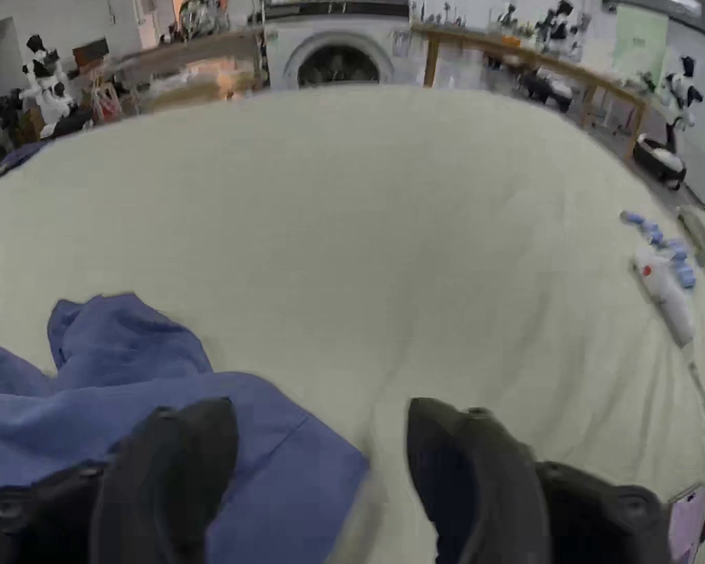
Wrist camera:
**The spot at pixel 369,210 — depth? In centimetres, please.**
30.5

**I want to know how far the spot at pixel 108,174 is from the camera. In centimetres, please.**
37.5

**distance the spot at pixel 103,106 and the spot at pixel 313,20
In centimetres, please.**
378.9

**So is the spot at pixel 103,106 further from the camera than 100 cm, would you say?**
yes

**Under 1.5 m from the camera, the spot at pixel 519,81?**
no

